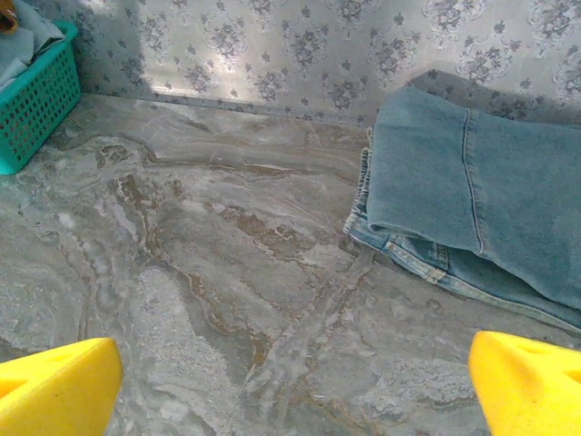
Question: what is the distance from camera to the spot at pixel (5, 126) minus the distance to the spot at pixel (443, 207)
Answer in inches. Tell me briefly.
Answer: 3.4 inches behind.

Question: Seen from the camera, which is farther off, the spot at pixel (49, 203) or the spot at pixel (80, 401)? Answer in a sentence.
Answer: The spot at pixel (49, 203) lies farther out.

Question: Tell me how far into the scene the spot at pixel (367, 312) sits, measured from the camera. Answer in inches. Answer in a sentence.
Answer: It's about 13.8 inches away.

Question: 40 inches: is the spot at pixel (539, 95) farther than that from the camera?
Answer: No.

Question: Is the camera more than 10 inches away from the spot at pixel (132, 234)?
Answer: Yes.

